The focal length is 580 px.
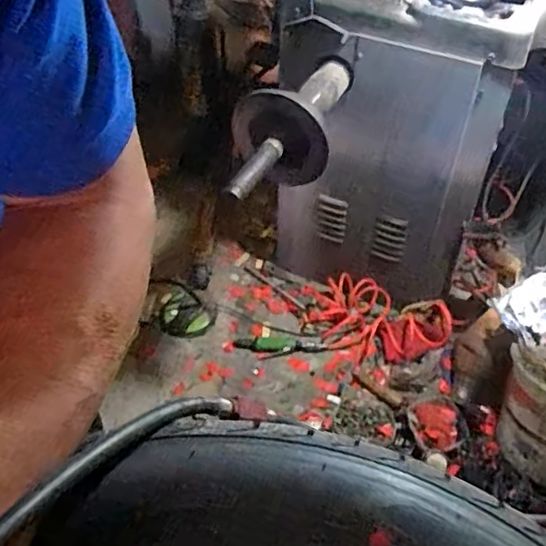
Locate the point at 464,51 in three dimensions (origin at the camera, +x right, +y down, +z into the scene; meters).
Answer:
(0.339, -0.391, 0.981)

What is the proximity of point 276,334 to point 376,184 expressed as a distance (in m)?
0.483

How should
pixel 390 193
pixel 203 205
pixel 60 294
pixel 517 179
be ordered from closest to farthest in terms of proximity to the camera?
pixel 60 294, pixel 390 193, pixel 517 179, pixel 203 205

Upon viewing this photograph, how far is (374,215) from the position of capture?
1347mm

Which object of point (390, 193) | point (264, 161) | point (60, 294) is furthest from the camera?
point (390, 193)

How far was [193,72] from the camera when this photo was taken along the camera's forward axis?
177.0 centimetres

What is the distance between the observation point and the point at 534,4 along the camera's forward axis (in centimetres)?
99.8

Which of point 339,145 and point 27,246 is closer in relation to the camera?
point 27,246

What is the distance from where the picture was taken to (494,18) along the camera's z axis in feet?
3.141

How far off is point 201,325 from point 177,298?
0.114 m

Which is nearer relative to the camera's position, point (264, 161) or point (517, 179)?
point (264, 161)

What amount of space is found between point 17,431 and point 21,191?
122 millimetres

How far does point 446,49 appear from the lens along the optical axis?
3.261 ft

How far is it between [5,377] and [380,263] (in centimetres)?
122.5

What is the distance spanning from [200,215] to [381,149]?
2.232 feet

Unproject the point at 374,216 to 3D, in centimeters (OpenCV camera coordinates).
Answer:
(23.9, -13.4, 134.9)

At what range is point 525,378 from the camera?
1168 mm

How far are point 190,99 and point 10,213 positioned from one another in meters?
1.567

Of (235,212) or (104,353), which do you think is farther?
(235,212)

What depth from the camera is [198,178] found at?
6.059 ft

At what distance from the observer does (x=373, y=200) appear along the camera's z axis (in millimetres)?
1334

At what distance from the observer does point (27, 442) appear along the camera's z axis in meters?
0.277

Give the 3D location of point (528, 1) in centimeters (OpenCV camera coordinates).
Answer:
(46.6, -49.4, 99.5)
